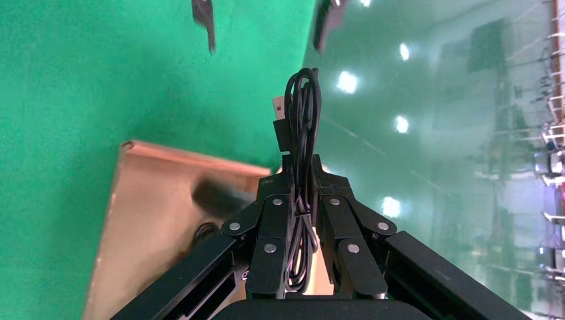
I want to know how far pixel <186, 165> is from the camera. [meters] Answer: From the lens, pixel <186, 165> is about 0.345 m away.
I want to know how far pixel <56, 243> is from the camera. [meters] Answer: From the lens, pixel <56, 243> is about 0.268 m away.
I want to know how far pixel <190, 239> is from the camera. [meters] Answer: From the lens, pixel <190, 239> is about 0.343 m away.
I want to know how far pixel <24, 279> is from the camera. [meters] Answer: From the lens, pixel <24, 279> is about 0.253 m away.
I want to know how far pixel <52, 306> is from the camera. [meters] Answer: From the lens, pixel <52, 306> is about 0.262 m away.
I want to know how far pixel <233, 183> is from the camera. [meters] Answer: From the lens, pixel <233, 183> is about 0.379 m away.
